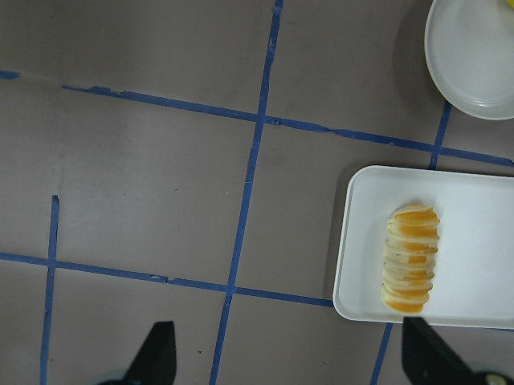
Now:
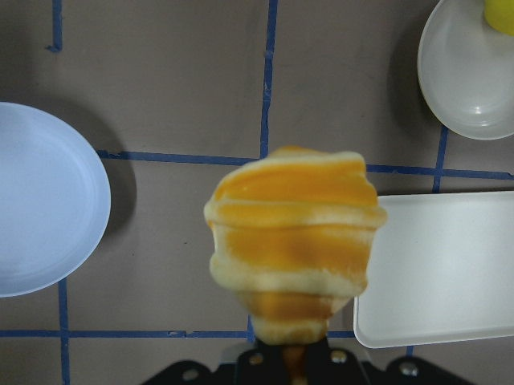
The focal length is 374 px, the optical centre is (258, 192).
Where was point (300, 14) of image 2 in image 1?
out of view
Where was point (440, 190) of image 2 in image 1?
[436, 168]
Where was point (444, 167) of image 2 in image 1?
[443, 145]
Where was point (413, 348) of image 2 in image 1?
[392, 326]
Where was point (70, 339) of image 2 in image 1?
[56, 269]
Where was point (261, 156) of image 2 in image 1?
[259, 111]
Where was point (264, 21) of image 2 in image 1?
out of view
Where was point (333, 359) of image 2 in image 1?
on the gripper
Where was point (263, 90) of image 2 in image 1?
[268, 45]
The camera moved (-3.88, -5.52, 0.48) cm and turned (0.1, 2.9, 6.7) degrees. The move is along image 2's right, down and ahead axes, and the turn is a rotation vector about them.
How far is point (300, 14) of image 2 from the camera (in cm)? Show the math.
Match in image 1: out of view, so can't triangulate
Depth by eye ≈ 44.8 cm
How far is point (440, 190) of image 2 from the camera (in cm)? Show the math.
Match in image 1: (436, 168)
Lens distortion: small
Corrected for the turn = (436, 168) rotated by (-0.1, -2.9, -6.7) degrees = (409, 150)
Disparity in y = 150 - 190 = -40 px
Pixels from centre = 150 - 192 = -42 px
Depth = (focal length × move down - pixels from centre × move ahead) / disparity = (374 × (-5.52) - (-42) × 0.48) / (-40) = (-2064.48 - (-20.16)) / (-40) = -2044.32 / (-40) = 51.1 cm
